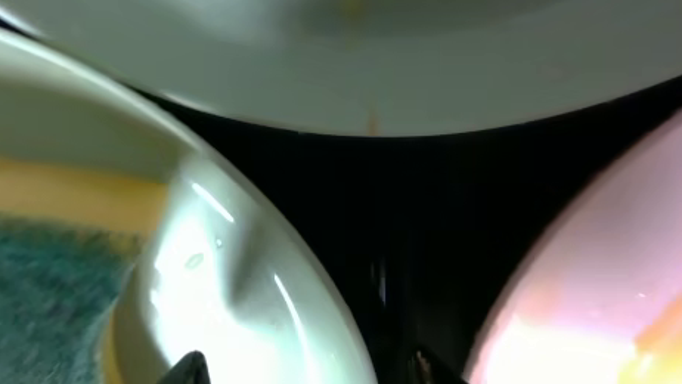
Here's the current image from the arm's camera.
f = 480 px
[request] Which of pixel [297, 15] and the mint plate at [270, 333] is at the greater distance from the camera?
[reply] the mint plate at [270, 333]
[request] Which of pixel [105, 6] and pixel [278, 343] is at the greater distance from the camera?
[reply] pixel [278, 343]
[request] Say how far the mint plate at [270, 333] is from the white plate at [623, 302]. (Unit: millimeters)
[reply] 74 mm
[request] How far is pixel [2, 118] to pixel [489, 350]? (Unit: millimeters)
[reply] 112 mm
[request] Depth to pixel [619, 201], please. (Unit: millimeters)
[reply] 92 mm
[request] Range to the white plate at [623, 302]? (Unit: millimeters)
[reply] 100 mm
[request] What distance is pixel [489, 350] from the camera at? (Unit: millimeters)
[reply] 104 mm
